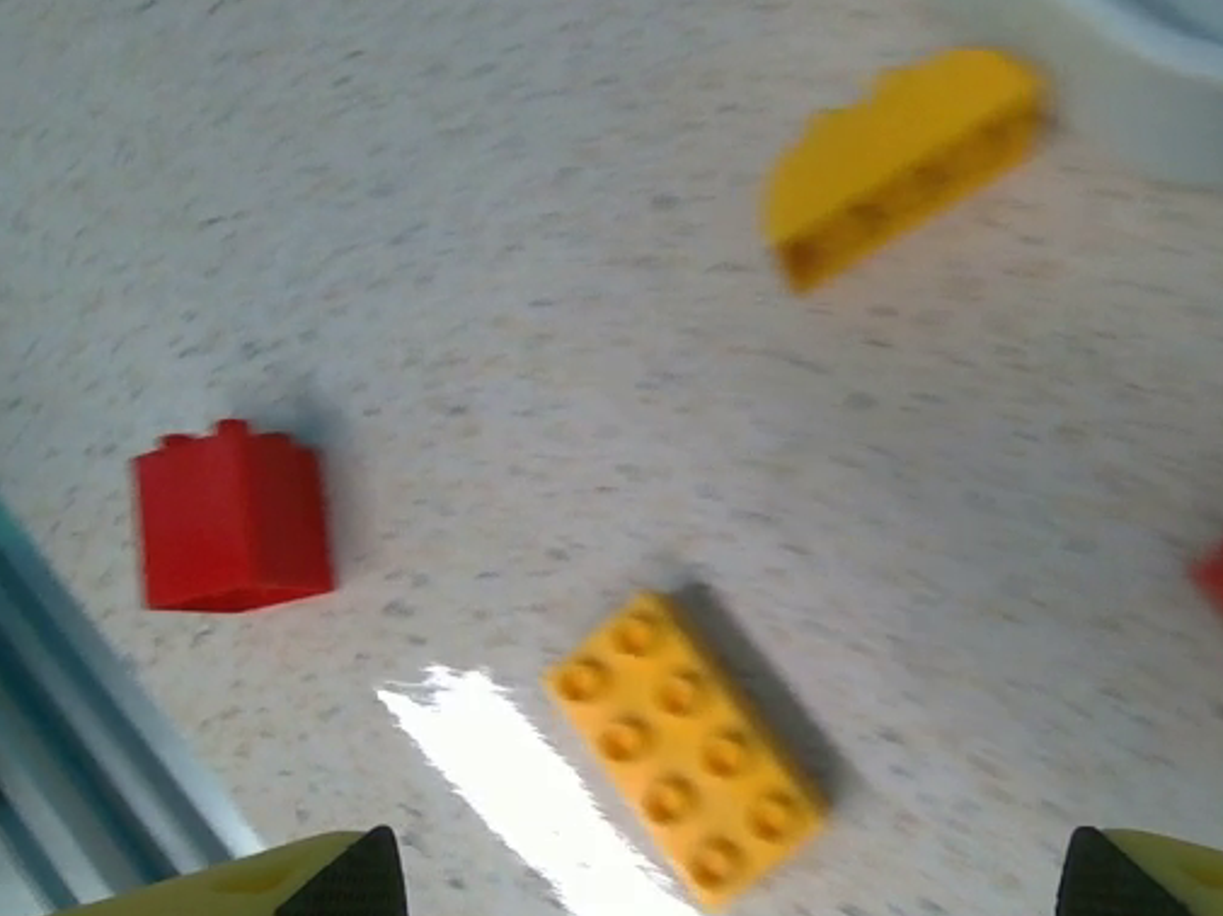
Scanning upward from the bottom edge of the image, which of the red lego near column 231, row 502 or the yellow lego near column 676, row 735 do you hit last?
[A] the red lego
[B] the yellow lego
-> A
Quick one: tapping the red lego near column 231, row 502 to move it nearer the yellow lego near column 676, row 735. left or right side, as seen in the image?
[A] right
[B] left
-> B
In the camera image, is it false that the yellow lego near column 676, row 735 isn't on the red lego near column 231, row 502's left?
[A] no
[B] yes
-> A
